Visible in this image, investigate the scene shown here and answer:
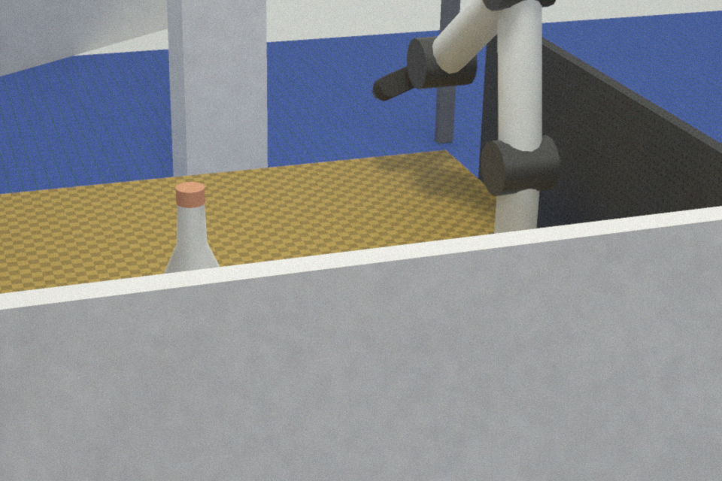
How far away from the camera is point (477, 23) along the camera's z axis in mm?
1866

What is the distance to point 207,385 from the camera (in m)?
0.799

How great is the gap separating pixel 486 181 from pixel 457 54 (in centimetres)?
20.8

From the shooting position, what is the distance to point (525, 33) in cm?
178.0

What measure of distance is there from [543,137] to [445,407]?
40.88 inches

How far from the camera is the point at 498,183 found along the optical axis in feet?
6.014

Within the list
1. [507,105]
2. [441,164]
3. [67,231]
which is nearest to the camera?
[507,105]

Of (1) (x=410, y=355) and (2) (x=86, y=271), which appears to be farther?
(2) (x=86, y=271)

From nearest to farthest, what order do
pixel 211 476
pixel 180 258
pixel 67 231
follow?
pixel 211 476 < pixel 180 258 < pixel 67 231

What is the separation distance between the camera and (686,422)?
0.938 meters

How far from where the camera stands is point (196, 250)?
138.4 cm

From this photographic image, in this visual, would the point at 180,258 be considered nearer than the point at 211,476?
No

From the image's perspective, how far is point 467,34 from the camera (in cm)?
189.7

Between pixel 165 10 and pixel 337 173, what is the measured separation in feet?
13.636

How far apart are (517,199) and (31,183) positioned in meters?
2.909

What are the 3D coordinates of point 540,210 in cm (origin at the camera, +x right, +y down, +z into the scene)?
(29.5, -4.9, 218.7)

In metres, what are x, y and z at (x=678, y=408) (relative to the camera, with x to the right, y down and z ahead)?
(0.222, 0.118, 0.931)

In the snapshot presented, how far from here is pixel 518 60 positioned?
1.790m

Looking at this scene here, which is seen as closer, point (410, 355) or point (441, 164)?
point (410, 355)

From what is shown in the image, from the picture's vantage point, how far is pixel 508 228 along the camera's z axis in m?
1.868

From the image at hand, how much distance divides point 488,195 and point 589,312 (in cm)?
130.3

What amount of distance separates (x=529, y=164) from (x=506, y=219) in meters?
0.091

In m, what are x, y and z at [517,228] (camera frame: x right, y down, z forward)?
(0.219, -0.016, 1.864)
